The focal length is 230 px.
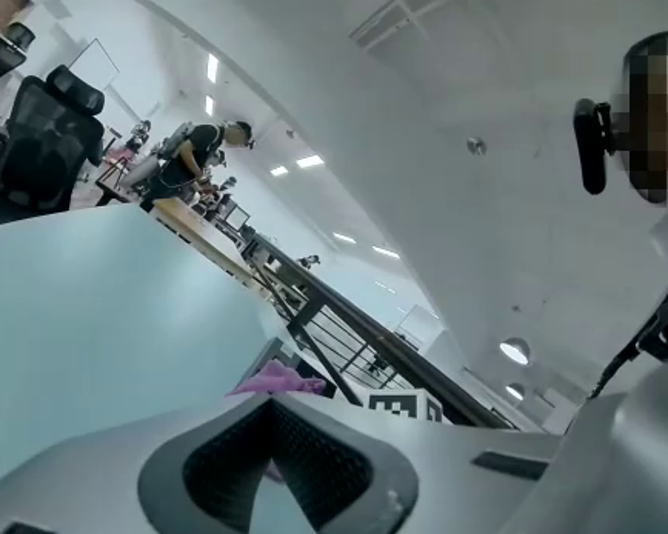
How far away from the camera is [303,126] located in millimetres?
2125

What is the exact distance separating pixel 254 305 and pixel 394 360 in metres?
0.529

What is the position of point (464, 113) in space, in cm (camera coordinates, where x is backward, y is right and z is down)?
(-229.3, 152.7, -167.2)

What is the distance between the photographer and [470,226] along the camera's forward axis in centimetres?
319.9

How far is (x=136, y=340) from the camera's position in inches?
8.93

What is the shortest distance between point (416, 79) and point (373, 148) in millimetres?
944

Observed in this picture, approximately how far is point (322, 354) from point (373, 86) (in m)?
2.703

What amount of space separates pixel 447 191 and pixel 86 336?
348.9cm

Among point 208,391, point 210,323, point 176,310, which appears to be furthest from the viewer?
point 210,323

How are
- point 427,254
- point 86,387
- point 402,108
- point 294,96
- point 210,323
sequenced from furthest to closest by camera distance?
point 427,254
point 402,108
point 294,96
point 210,323
point 86,387

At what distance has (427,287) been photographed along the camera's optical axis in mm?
3794

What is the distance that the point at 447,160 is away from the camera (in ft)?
9.193

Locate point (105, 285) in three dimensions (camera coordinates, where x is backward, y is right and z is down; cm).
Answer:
(-24.6, -34.4, 2.9)

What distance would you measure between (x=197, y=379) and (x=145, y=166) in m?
1.874

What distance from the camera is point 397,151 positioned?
2.619 metres

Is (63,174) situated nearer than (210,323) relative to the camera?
No

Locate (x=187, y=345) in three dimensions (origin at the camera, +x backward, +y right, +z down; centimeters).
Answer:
(-31.7, -23.4, 13.2)

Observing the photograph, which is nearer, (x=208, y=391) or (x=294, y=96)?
(x=208, y=391)

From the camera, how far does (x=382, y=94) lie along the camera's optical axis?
2.291 metres

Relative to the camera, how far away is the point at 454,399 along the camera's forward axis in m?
0.513

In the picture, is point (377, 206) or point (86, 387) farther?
point (377, 206)

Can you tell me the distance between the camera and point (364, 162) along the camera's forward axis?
8.349 feet

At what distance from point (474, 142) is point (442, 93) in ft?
2.953
